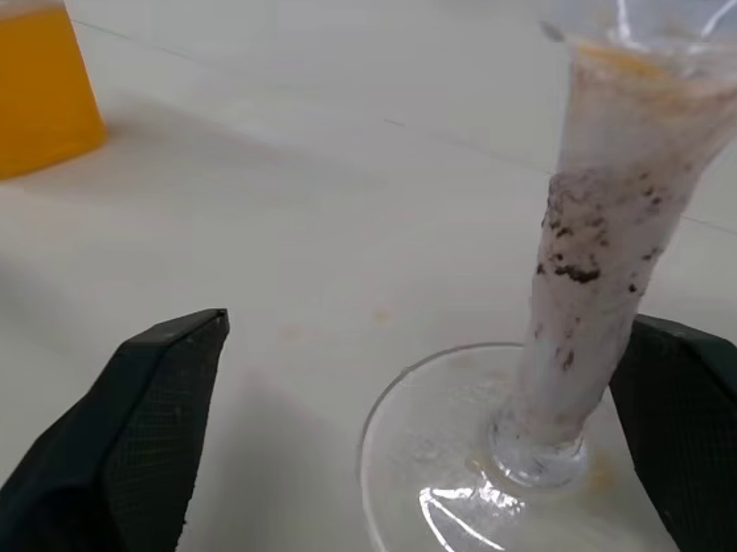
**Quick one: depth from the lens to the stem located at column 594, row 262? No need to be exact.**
Depth: 7 cm.

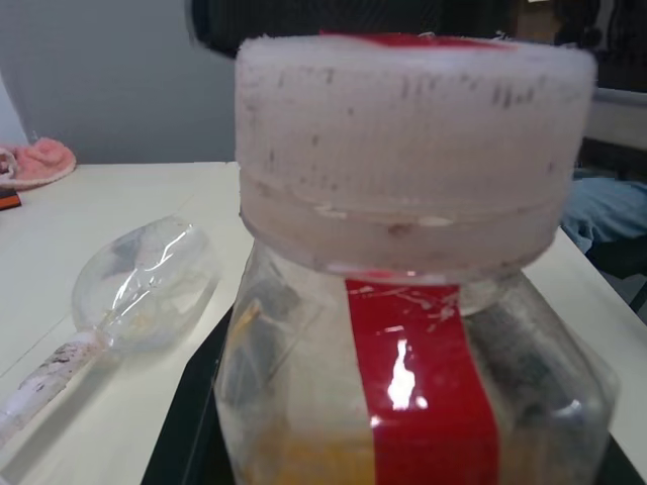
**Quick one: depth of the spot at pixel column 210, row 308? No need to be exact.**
Depth: 30 cm.

